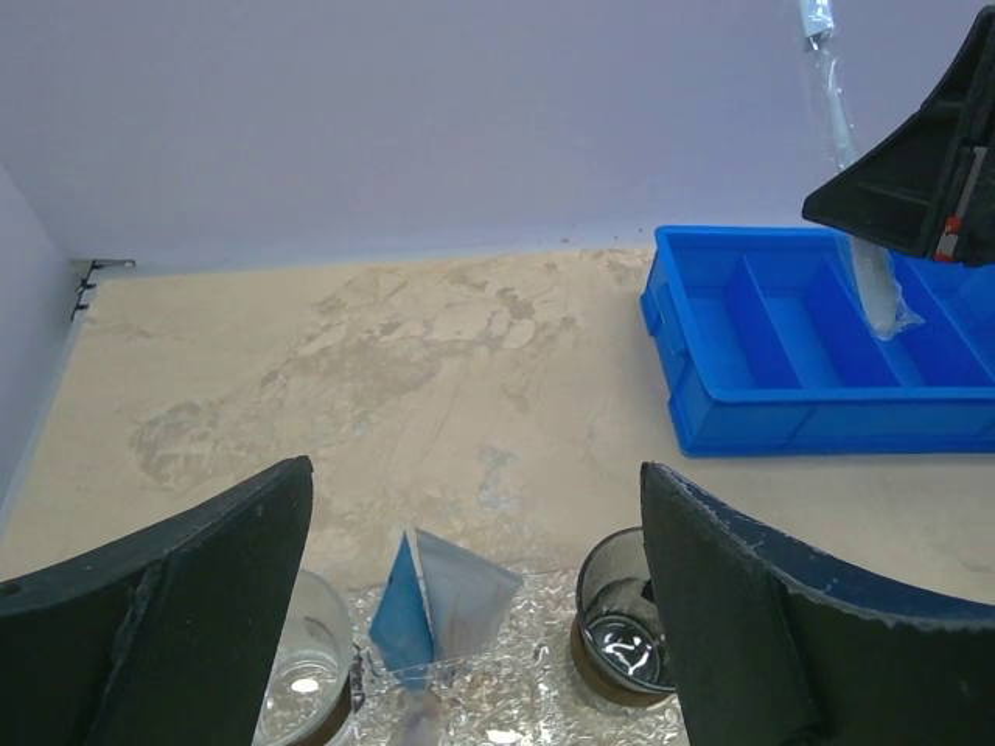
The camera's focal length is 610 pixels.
How far to the left or right of where the gripper is pointing is the blue bin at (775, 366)? Give it in cm. Roughly is fine.
=> 24 cm to the right
Along the gripper's pointing direction, would the blue bin lie beyond a 50 cm advance?
=> no
